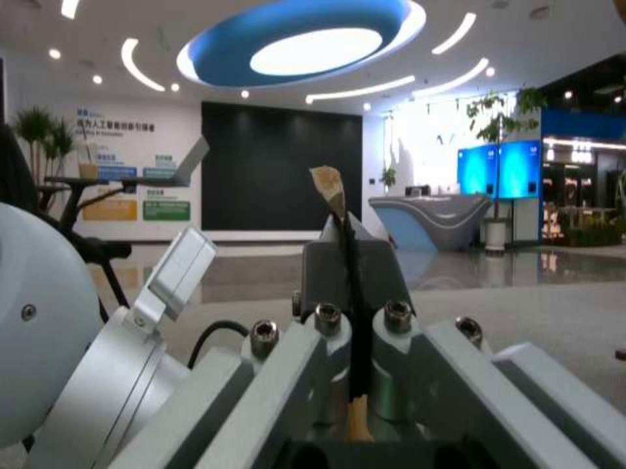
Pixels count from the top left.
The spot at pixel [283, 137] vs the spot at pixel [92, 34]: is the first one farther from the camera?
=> Yep
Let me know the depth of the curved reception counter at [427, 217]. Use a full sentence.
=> From the lens, the curved reception counter at [427, 217] is about 17.1 ft away.
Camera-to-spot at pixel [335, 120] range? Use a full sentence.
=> The camera sees the spot at pixel [335, 120] at a depth of 21.5 ft.
